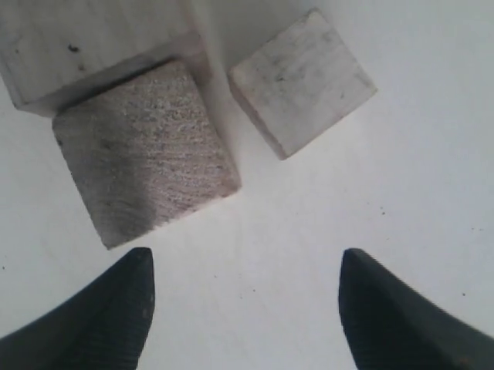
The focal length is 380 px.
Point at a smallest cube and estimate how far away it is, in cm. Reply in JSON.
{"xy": [301, 81], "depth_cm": 12.9}
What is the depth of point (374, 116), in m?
0.169
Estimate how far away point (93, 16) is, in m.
0.111
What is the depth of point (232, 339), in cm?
17.0
